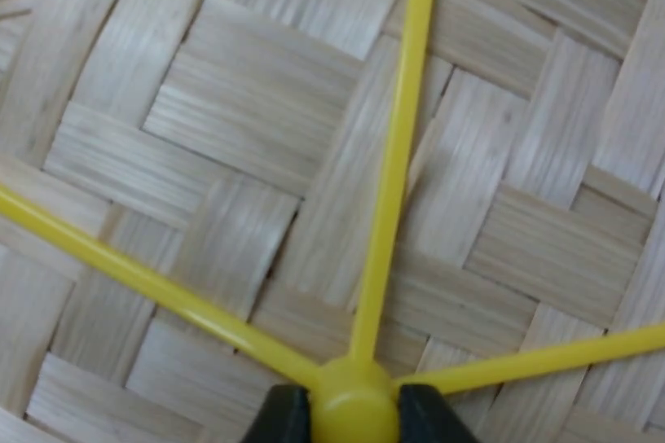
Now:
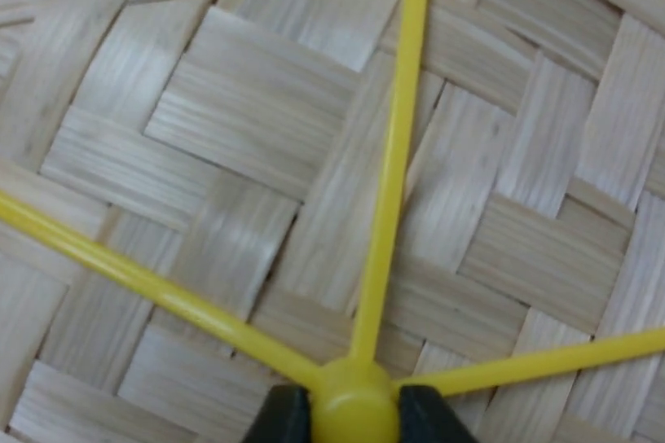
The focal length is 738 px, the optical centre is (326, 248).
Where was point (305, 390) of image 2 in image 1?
on the gripper
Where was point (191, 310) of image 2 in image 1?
moved
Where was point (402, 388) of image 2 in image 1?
on the gripper
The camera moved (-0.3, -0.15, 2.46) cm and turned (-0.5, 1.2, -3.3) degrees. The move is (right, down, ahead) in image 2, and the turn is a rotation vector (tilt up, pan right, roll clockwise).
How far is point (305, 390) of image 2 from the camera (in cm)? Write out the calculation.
In image 1: it moves with the camera, so can't triangulate
Depth by eye ≈ 11.2 cm
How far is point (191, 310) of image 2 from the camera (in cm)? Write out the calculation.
In image 1: it moved, so can't triangulate
Depth by eye ≈ 11.8 cm
